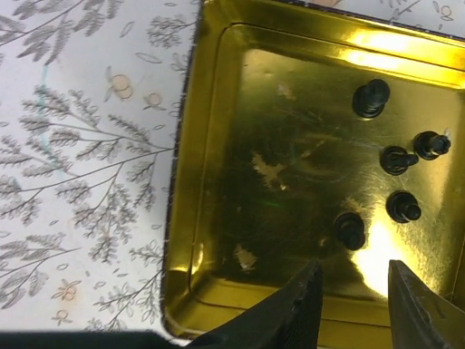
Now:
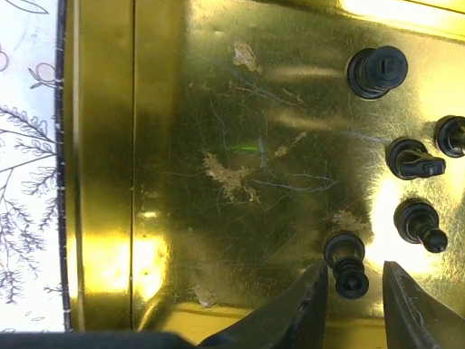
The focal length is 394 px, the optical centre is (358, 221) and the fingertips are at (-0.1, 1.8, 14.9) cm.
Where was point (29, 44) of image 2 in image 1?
[147, 82]
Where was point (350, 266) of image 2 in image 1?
[354, 237]
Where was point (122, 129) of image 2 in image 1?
[202, 134]
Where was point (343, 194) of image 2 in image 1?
[348, 186]
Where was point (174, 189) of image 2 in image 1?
[230, 179]
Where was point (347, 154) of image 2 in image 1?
[352, 157]
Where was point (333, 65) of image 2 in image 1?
[343, 96]
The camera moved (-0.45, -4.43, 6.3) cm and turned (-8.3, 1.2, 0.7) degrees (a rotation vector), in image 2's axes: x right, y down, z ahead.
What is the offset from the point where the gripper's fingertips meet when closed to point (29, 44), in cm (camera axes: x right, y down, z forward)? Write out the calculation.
In image 1: (147, 82)
Lens distortion: small
With the camera's turn undone = (147, 82) rotated by (8.3, -1.2, -0.7) degrees = (120, 15)
Parallax in x = 120 - 29 = 91 px
Pixels from centre = 120 - 358 = -238 px
Depth = (focal length * move right - pixels from centre * move ahead) / parallax = (394 * (-0.45) - (-238) * 6.3) / 91 = (-177.3 - (-1499.4)) / 91 = 1322.1 / 91 = 14.5 cm
Right of the camera ~ -12.3 cm
Down from the camera ~ -6.6 cm
Offset = (right, down, depth) - fingertips = (-12.3, -6.6, 14.5) - (-0.1, 1.8, 14.9) = (-12.2, -8.4, -0.4) cm
Between the fingers? no
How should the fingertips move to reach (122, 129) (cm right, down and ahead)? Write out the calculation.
In image 1: (202, 134)
Lens distortion: small
With the camera's turn undone = (202, 134) rotated by (8.3, -1.2, -0.7) degrees = (184, 73)
Parallax in x = 184 - 122 = 62 px
Pixels from centre = 184 - 358 = -174 px
Depth = (focal length * move right - pixels from centre * move ahead) / parallax = (394 * (-0.45) - (-174) * 6.3) / 62 = (-177.3 - (-1096.2)) / 62 = 918.9 / 62 = 14.8 cm
Right of the camera = (x - centre x) * depth / focal length = (122 - 358) * 14.8 / 394 = -8.9 cm
Down from the camera = (y - centre y) * depth / focal length = (129 - 221) * 14.8 / 394 = -3.5 cm
Offset = (right, down, depth) - fingertips = (-8.9, -3.5, 14.8) - (-0.1, 1.8, 14.9) = (-8.8, -5.3, -0.1) cm
Between the fingers? no
